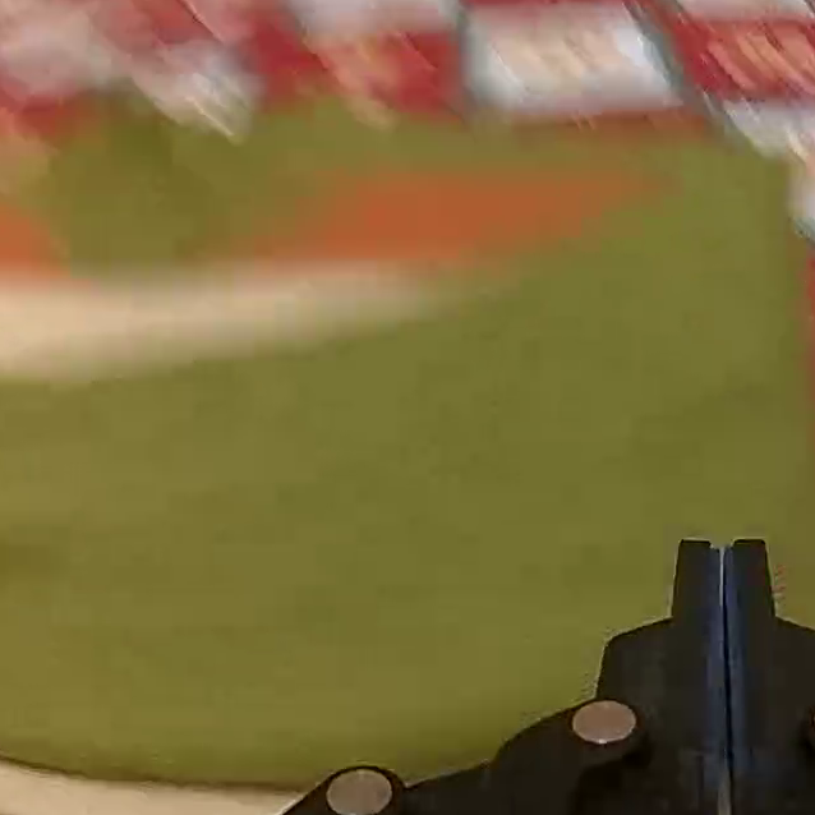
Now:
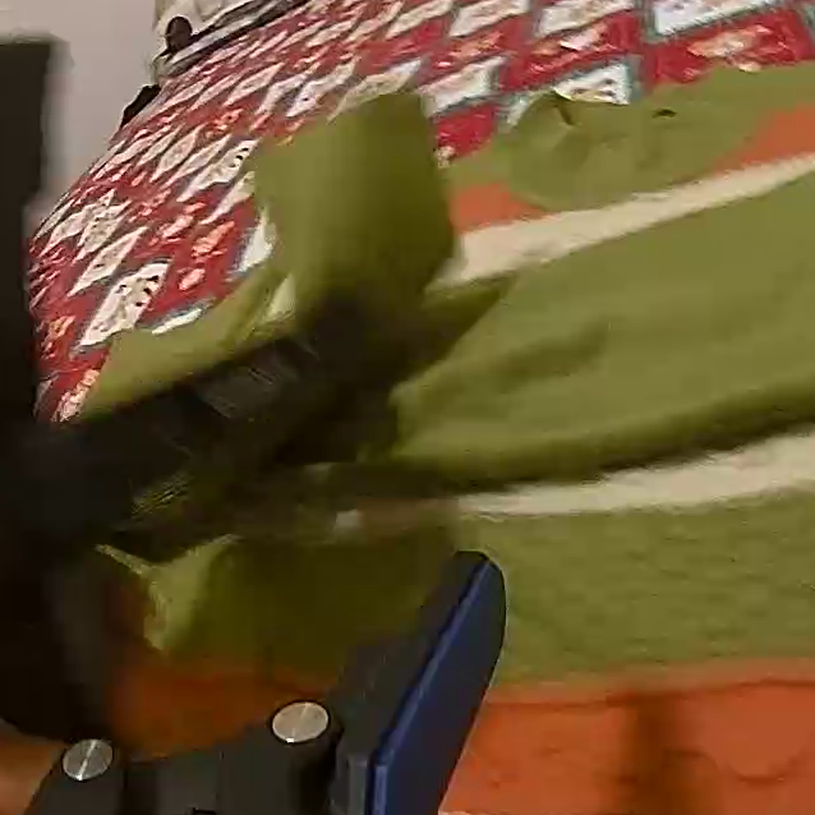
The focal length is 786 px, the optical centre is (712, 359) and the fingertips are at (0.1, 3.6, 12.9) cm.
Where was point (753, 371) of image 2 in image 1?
[120, 684]
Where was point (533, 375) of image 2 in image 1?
out of view
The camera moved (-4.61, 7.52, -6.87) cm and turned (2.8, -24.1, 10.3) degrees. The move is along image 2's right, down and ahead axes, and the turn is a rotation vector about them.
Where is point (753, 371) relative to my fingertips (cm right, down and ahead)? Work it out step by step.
In image 1: (120, 684)
Lens distortion: too large to triangulate
Depth ~ 20.9 cm
Right of the camera = (x - centre x) * depth / focal length = (753 - 712) * 20.9 / 786 = 1.1 cm
Down from the camera = (y - centre y) * depth / focal length = (371 - 359) * 20.9 / 786 = 0.3 cm
Offset = (right, down, depth) - fingertips = (1.1, 0.3, 20.9) - (0.1, 3.6, 12.9) = (1.0, -3.3, 8.0) cm
Is that point where the fingertips would close? no
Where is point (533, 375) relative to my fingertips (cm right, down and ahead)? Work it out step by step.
In image 1: out of view, so can't triangulate
Depth ~ 23.1 cm
Right of the camera = (x - centre x) * depth / focal length = (533 - 712) * 23.1 / 786 = -5.3 cm
Down from the camera = (y - centre y) * depth / focal length = (375 - 359) * 23.1 / 786 = 0.5 cm
Offset = (right, down, depth) - fingertips = (-5.3, 0.5, 23.1) - (0.1, 3.6, 12.9) = (-5.4, -3.1, 10.2) cm
Is that point where the fingertips would close? no
